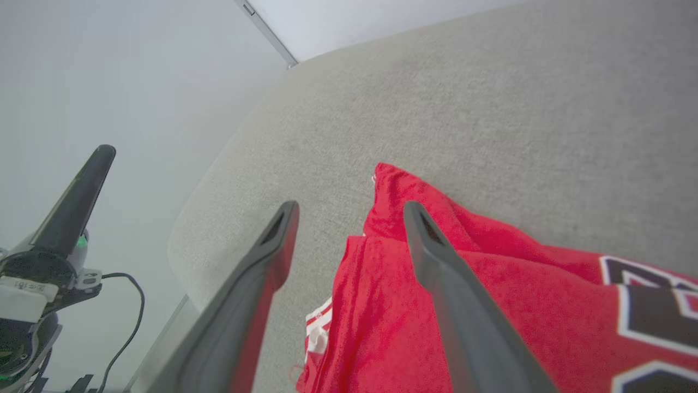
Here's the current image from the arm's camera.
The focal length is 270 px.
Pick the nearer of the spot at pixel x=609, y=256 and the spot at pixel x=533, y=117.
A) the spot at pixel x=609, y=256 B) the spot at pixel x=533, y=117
A
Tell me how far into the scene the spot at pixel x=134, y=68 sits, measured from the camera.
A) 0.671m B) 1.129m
A
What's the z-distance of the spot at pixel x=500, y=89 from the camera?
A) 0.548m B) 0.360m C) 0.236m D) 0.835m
C
